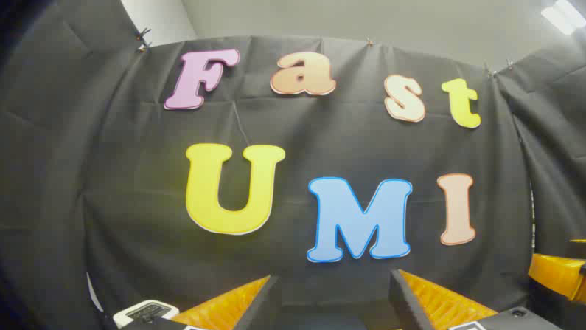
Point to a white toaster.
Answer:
[144,311]

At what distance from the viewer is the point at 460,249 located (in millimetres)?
685

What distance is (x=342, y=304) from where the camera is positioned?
0.655 metres

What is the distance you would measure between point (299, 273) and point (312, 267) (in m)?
0.049

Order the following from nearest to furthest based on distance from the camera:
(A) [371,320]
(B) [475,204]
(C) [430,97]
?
(A) [371,320] < (B) [475,204] < (C) [430,97]

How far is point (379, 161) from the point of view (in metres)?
0.787

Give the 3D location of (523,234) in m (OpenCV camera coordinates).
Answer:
(0.863, 0.304, 0.531)

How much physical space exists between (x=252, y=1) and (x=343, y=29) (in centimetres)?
95.0

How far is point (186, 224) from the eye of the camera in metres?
0.727

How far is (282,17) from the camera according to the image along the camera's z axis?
1876 millimetres

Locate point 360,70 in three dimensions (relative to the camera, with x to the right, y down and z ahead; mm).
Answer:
(269, -456, 893)

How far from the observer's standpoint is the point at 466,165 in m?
0.778

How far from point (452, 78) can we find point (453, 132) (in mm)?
349

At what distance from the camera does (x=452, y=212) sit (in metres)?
0.721

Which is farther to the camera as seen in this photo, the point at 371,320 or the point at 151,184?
the point at 151,184

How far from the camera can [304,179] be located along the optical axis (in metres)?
0.775

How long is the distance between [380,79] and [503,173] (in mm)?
705
